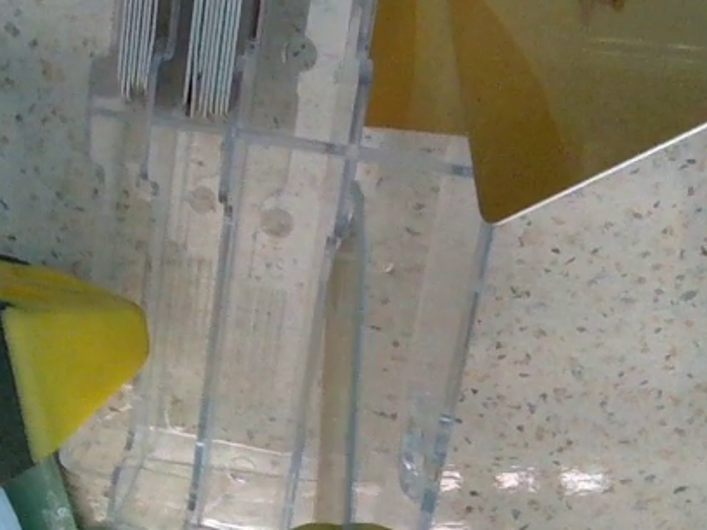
true distance the spot at pixel <505, 241> to the spot at pixel <16, 35>: 15.6 cm
depth reading for the spot at pixel <104, 364>: 15.5 cm
3D distance between the spot at pixel <61, 129> and the spot at pixel <215, 335>: 7.8 cm
point-to-point distance the spot at pixel <390, 45>–the spot at pixel <558, 271>: 10.2 cm
nearest pick (the spot at pixel <558, 271>, the spot at pixel <390, 45>): the spot at pixel <390, 45>
